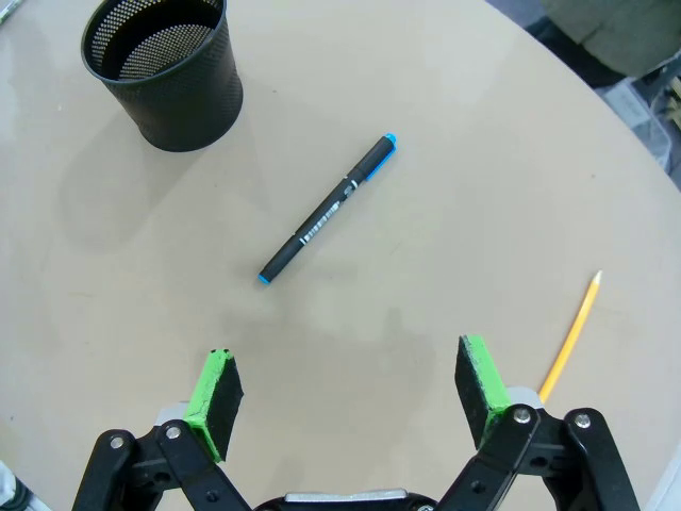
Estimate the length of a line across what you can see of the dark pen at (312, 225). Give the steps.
True span ≈ 13.2 cm
Edge pixels: (261, 281), (395, 136)
Span in the image = sqrt((395 - 261)^2 + (281 - 136)^2) = 197 px
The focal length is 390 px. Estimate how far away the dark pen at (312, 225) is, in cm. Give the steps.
Depth = focal length * true span / span in the image = 390 * 13.2 / 197 = 26.1 cm
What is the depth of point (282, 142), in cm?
25.4
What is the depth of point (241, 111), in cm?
25.2
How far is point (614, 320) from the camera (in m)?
0.279
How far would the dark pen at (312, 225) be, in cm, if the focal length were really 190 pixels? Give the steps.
Depth = focal length * true span / span in the image = 190 * 13.2 / 197 = 12.7 cm
